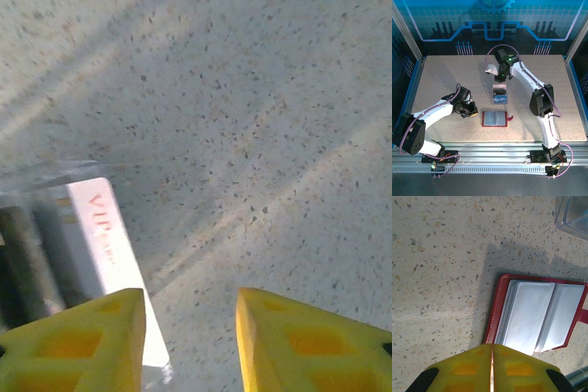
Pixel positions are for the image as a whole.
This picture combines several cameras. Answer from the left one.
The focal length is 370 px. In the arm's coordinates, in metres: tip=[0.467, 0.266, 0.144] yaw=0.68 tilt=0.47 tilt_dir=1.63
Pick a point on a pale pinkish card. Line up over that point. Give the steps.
Pale pinkish card: at (103, 247)
Where the gripper would land: (128, 212)
Offset right in the image ~ -0.018 m
Offset up in the image ~ -0.003 m
Image right, in the arm's axes = (cos(yaw), sin(yaw)) = (cos(0.68), sin(0.68)) = (0.778, 0.629)
Image up, in the arm's axes = (-sin(yaw), cos(yaw)) = (-0.629, 0.778)
Move = offset right * image right + offset up * image up = -0.018 * (0.778, 0.629) + (-0.003) * (-0.629, 0.778) = (-0.012, -0.014) m
New position = tip + move = (0.467, 0.266) + (-0.012, -0.014) = (0.455, 0.252) m
Distance to move = sqrt((-0.012)**2 + (-0.014)**2) = 0.018 m
Lined up already (within 0.02 m)? 0.018 < 0.02, so yes
